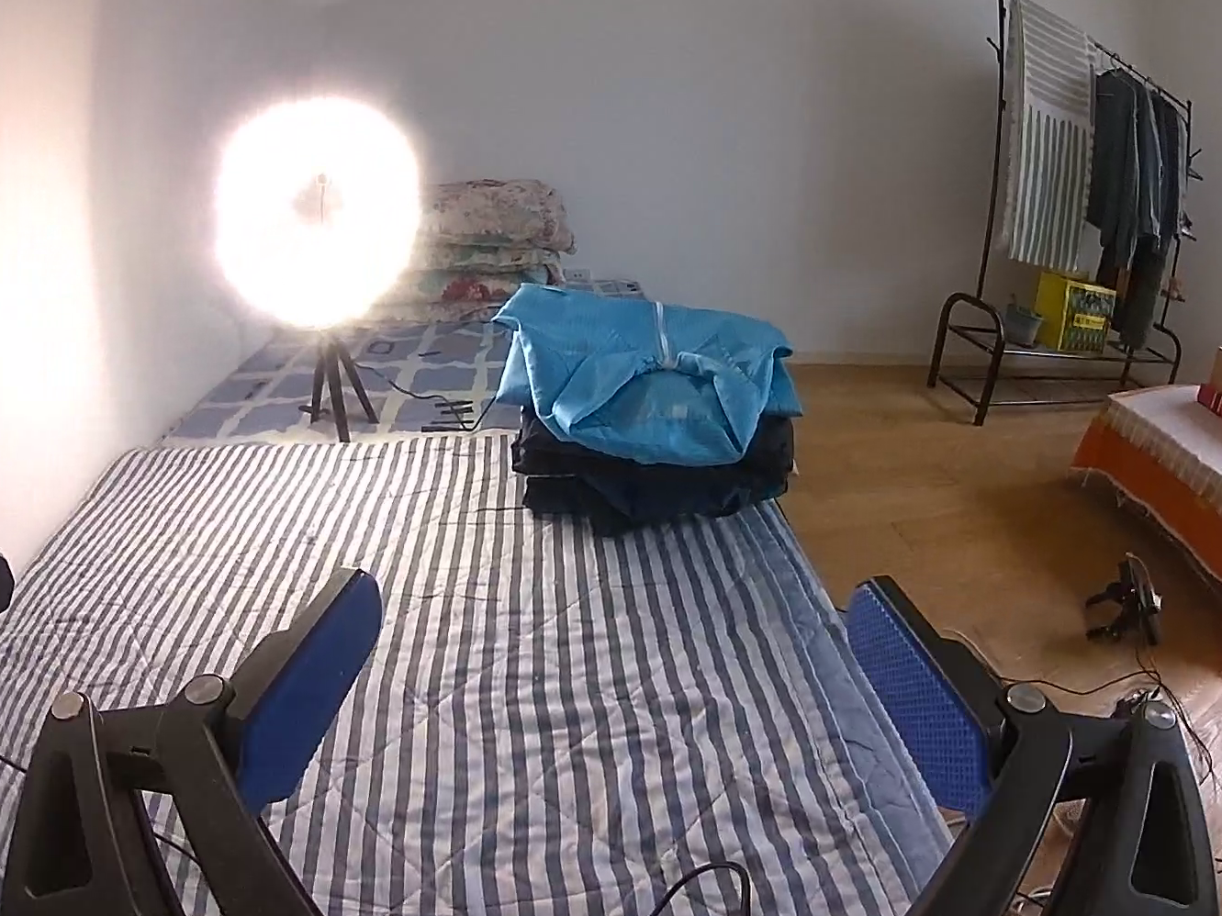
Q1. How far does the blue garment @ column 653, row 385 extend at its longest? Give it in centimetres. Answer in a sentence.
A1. The span of the blue garment @ column 653, row 385 along its longest direction is 31.3 cm.

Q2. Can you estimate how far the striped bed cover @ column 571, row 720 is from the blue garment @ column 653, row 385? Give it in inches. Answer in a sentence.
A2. The direct distance between the blue garment @ column 653, row 385 and the striped bed cover @ column 571, row 720 works out to 12.5 in.

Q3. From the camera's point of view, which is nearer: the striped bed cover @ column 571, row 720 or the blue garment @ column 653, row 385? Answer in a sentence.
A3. For the striped bed cover @ column 571, row 720 versus the blue garment @ column 653, row 385, closer to the camera is the striped bed cover.

